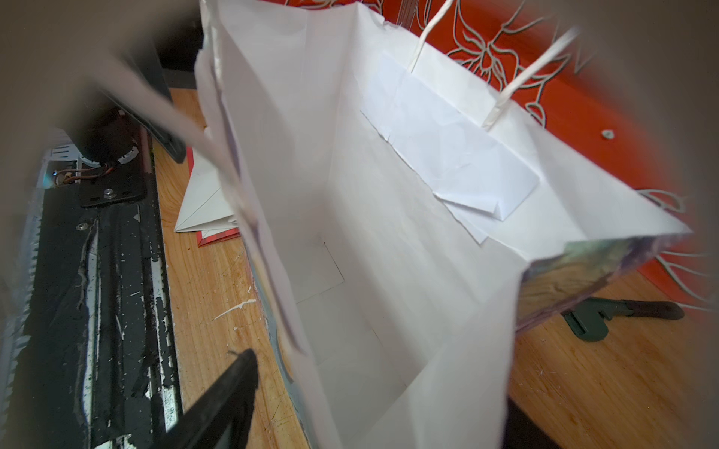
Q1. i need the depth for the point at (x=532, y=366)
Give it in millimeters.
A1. Depth: 318 mm.

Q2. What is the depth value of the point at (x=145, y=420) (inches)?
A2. Approximately 8.9 in.

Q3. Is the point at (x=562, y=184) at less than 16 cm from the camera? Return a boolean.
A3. True

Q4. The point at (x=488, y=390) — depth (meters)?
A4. I'd say 0.072 m.

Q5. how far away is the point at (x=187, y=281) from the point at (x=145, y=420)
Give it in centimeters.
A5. It's about 12.7 cm.

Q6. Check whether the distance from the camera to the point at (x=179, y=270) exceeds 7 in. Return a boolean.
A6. True

